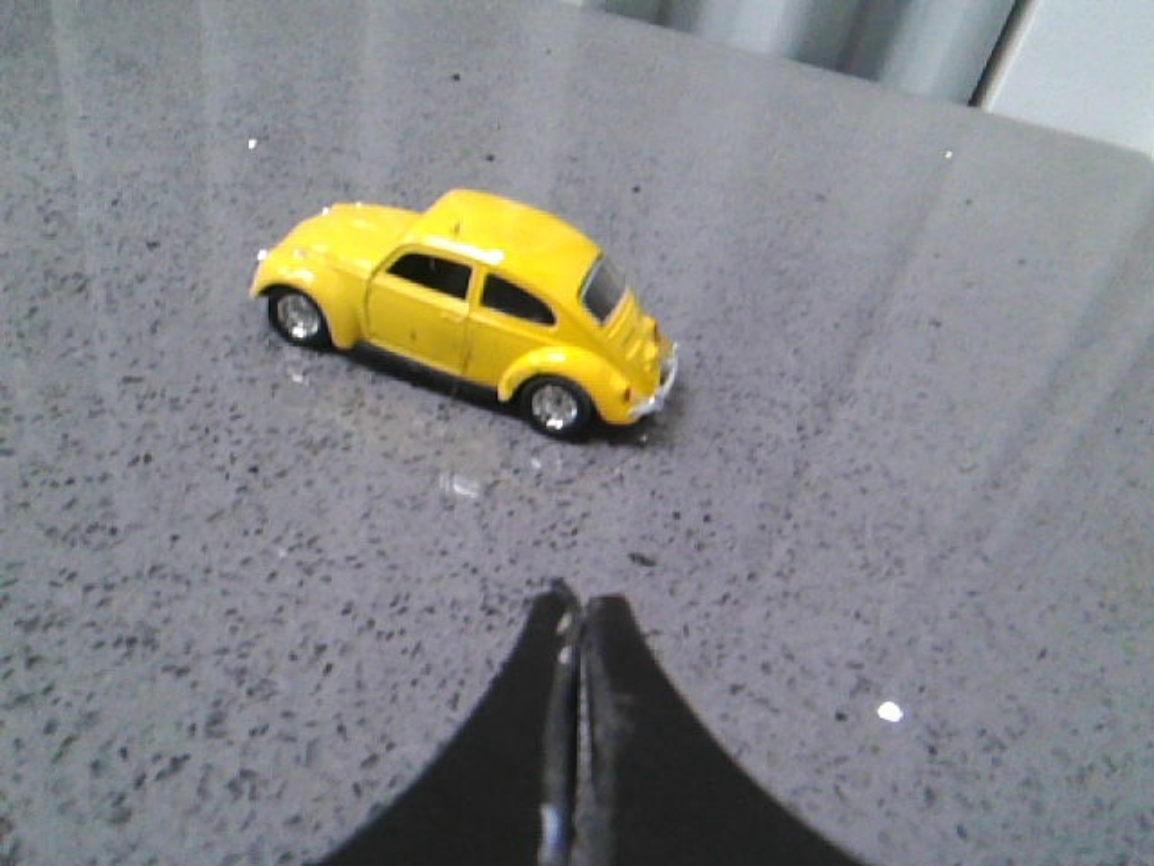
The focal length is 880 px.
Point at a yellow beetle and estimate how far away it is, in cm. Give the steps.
Position in the image: (482, 287)
Edge pixels: (291, 232), (675, 369)
Size in pixels = √((675 − 291)² + (369 − 232)²) = 408 px
True size ≈ 10.4 cm
Distance from the camera = focal length × true size ÷ size in pixels = 880 × 10.4 ÷ 408 = 22.4 cm
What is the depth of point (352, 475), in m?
0.19
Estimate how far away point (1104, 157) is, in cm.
55.6
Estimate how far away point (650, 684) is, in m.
0.09
